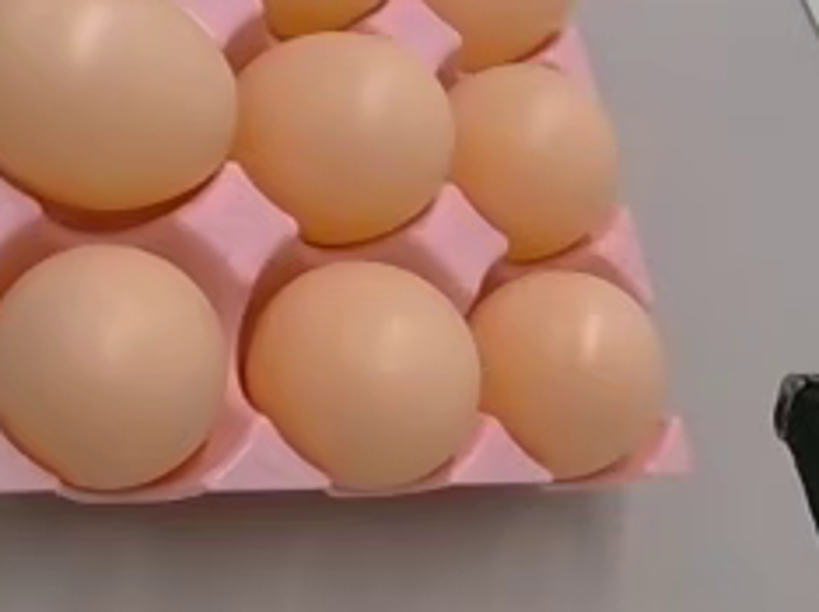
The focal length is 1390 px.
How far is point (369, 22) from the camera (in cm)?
27.1
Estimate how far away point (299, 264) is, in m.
0.246
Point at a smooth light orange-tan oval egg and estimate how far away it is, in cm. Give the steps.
Position in the image: (358, 358)
Endpoints: (285, 288), (453, 456)
Size in pixels = sqrt((453 - 285)^2 + (456 - 288)^2) = 238 px
Real size ≈ 4.0 cm
Distance from the camera = focal length * real size / size in pixels = 1390 * 4.0 / 238 = 23.4 cm
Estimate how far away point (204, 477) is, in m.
0.217
